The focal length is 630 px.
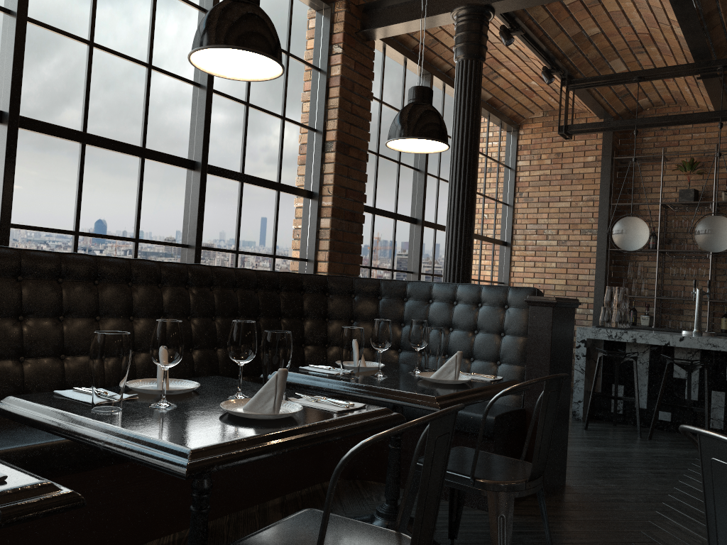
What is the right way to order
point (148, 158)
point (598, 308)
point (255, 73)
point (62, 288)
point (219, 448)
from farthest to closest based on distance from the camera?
point (598, 308) > point (148, 158) > point (62, 288) > point (255, 73) > point (219, 448)

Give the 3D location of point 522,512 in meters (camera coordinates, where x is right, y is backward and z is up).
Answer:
(0.84, -3.33, -1.27)

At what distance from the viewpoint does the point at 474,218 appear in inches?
298

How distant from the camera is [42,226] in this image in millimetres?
3366

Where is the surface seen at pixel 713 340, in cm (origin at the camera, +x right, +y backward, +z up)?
(302, -543, -59)

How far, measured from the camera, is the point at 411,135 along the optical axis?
2.69 meters

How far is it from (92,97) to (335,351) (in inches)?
83.3

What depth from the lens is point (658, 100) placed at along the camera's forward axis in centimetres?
777

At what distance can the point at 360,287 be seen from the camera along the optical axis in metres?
4.30

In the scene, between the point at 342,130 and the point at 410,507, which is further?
the point at 342,130

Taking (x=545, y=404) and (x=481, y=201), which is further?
(x=481, y=201)

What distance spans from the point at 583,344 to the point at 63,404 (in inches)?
206

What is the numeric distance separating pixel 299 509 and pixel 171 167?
7.38ft

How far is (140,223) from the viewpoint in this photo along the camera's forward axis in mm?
3862

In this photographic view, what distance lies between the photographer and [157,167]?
3953 millimetres

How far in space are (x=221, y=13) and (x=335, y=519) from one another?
4.89ft

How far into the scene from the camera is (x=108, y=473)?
98.1 inches

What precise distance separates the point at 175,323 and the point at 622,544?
2418 millimetres

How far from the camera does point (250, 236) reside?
4.64m

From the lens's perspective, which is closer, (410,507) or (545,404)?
(545,404)

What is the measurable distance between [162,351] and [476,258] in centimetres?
644

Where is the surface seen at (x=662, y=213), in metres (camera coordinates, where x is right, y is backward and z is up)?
(3.74, -7.89, 0.74)

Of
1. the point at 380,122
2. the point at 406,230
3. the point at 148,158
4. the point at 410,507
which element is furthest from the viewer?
the point at 406,230
